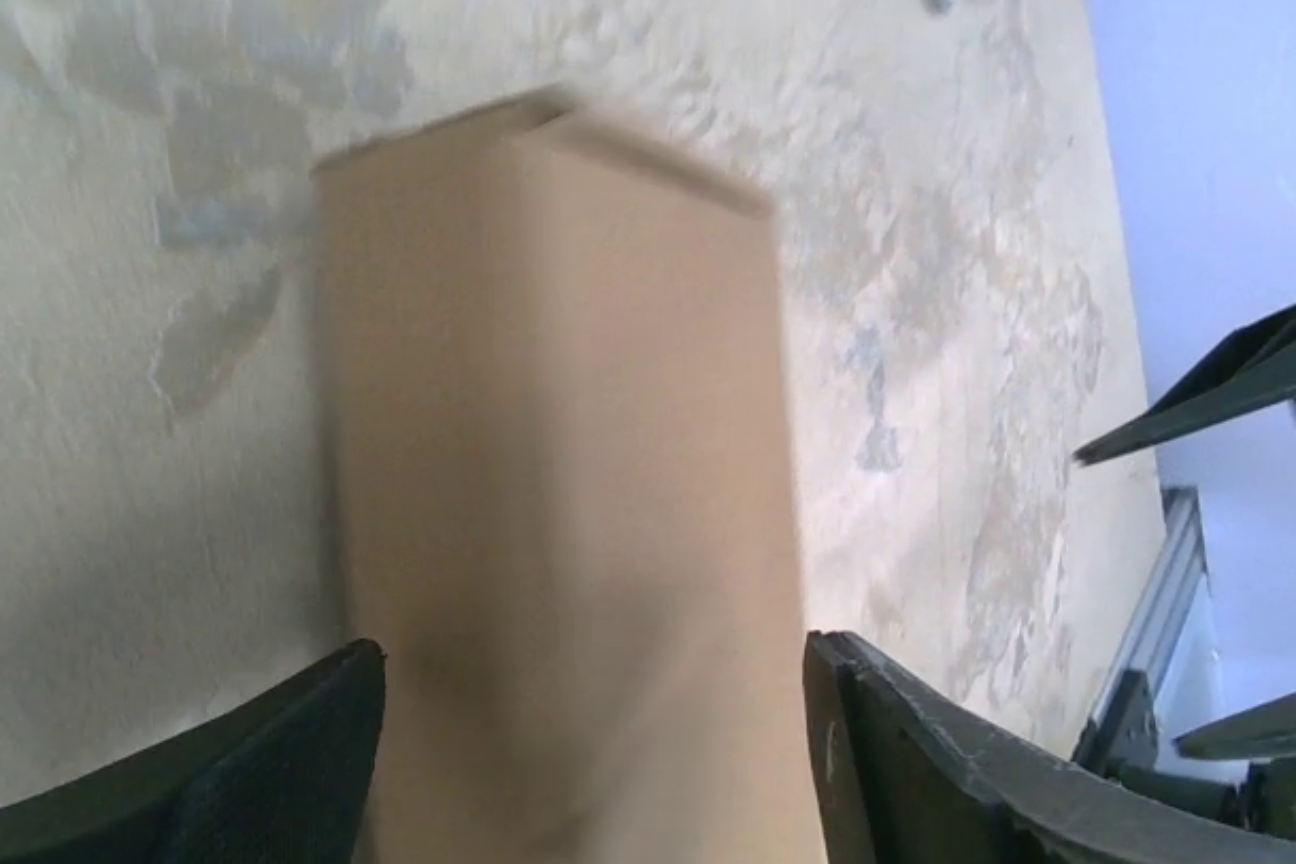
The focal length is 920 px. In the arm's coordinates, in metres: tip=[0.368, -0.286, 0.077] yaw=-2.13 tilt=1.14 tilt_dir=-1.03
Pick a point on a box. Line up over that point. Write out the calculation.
Box: at (569, 511)
Going straight down, the gripper lands at: (601, 647)
Gap right in the image ≈ -0.007 m
Gap up in the image ≈ 0.021 m
Image right, in the arm's axes = (cos(yaw), sin(yaw)) = (cos(-2.13), sin(-2.13)) = (-0.531, -0.848)
Image up, in the arm's axes = (-sin(yaw), cos(yaw)) = (0.848, -0.531)
Move = gap right × image right + gap up × image up = -0.007 × (-0.531, -0.848) + 0.021 × (0.848, -0.531) = (0.022, -0.005) m
New position = tip + move = (0.368, -0.286) + (0.022, -0.005) = (0.390, -0.291) m
Length of the move = √(0.022² + (-0.005)²) = 0.023 m
Lined up before moving (within 0.02 m)? 0.023 ≥ 0.02, so no
